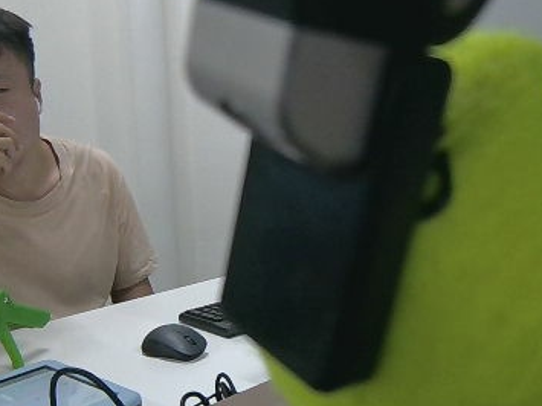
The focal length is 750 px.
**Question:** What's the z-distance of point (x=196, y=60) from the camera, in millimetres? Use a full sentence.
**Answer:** The estimated depth of point (x=196, y=60) from the camera is 134 millimeters.

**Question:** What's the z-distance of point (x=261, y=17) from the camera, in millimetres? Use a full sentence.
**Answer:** The estimated depth of point (x=261, y=17) from the camera is 120 millimeters.

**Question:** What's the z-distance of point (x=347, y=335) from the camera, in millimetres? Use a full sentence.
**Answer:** The estimated depth of point (x=347, y=335) from the camera is 134 millimeters.

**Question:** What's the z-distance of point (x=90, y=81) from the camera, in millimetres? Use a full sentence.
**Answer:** The estimated depth of point (x=90, y=81) from the camera is 2220 millimeters.

